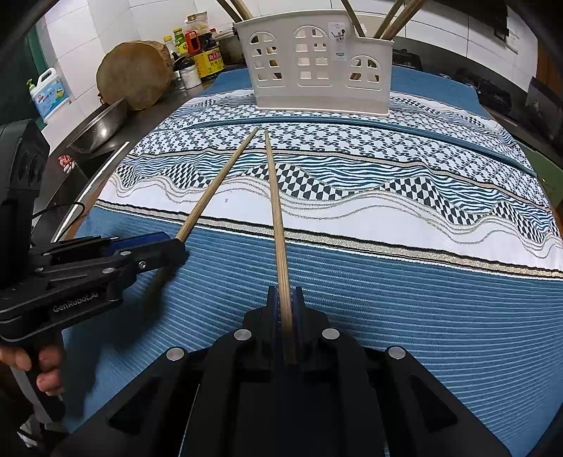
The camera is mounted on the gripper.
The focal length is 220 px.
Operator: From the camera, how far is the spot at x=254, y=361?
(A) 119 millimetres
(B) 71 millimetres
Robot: (B) 71 millimetres
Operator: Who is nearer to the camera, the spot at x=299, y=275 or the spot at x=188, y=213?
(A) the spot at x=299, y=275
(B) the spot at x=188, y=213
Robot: (A) the spot at x=299, y=275
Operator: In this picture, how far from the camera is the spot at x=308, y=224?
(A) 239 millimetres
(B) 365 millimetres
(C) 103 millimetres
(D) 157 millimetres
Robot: (D) 157 millimetres
